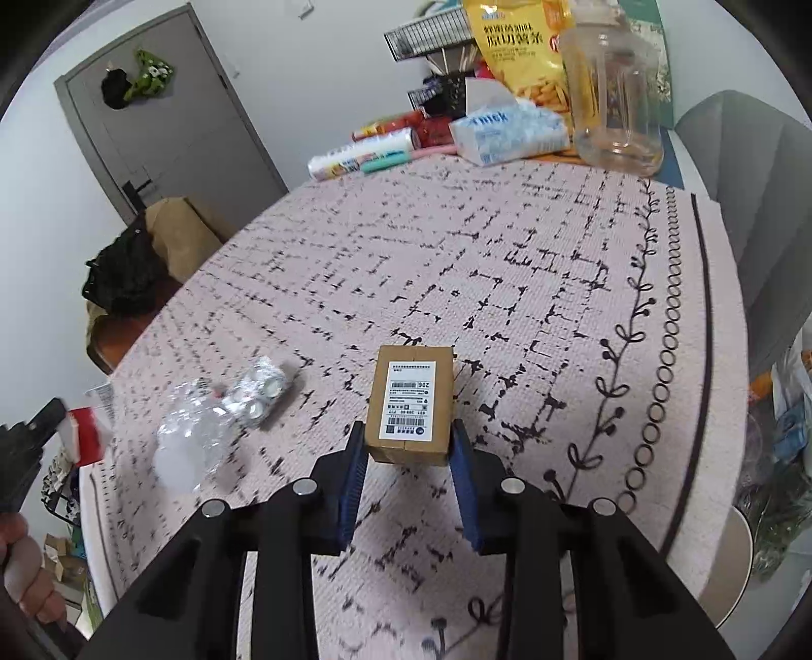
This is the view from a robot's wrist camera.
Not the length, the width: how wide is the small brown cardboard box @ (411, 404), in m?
About 0.035 meters.
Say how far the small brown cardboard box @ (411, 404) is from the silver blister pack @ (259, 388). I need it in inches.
Approximately 4.0 inches.
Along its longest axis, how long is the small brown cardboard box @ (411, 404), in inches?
My estimate is 2.1 inches.
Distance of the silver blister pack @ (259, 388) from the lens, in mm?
173 millimeters or so.
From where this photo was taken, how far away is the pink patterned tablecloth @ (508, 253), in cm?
21.3 centimeters from the camera.
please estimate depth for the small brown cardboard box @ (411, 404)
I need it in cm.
Close to 12.6 centimeters.
